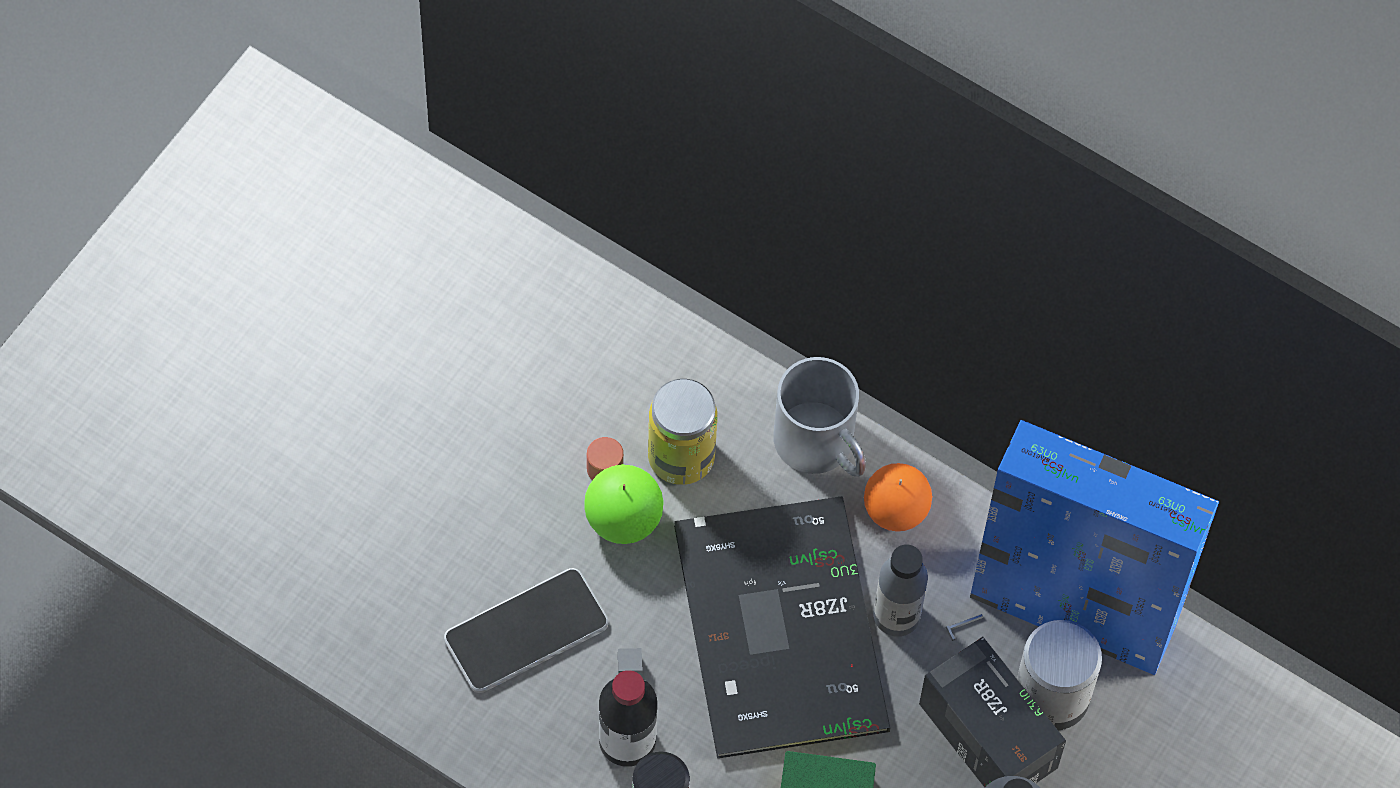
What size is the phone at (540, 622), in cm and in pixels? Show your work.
Real size: about 15.0 cm
Edge pixels: (458, 664), (594, 595)
Size in the image = sqrt((594 - 458)^2 + (664 - 595)^2) = 153 px
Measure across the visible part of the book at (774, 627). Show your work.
Real size: about 16.8 cm
Edge pixels: (696, 642), (865, 611)
Size in the image = sqrt((865 - 696)^2 + (642 - 611)^2) = 172 px
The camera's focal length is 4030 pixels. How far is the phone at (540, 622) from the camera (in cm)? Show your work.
Depth = focal length * real size / size in the image = 4030 * 15.0 / 153 = 395.1 cm
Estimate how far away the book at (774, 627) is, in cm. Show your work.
Depth = focal length * real size / size in the image = 4030 * 16.8 / 172 = 393.6 cm
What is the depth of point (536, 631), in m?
3.922
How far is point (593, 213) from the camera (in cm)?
480.2
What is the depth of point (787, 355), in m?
4.773
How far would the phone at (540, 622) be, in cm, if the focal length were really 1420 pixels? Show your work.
Depth = focal length * real size / size in the image = 1420 * 15.0 / 153 = 139.2 cm
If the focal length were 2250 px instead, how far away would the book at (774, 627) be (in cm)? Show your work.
Depth = focal length * real size / size in the image = 2250 * 16.8 / 172 = 219.8 cm
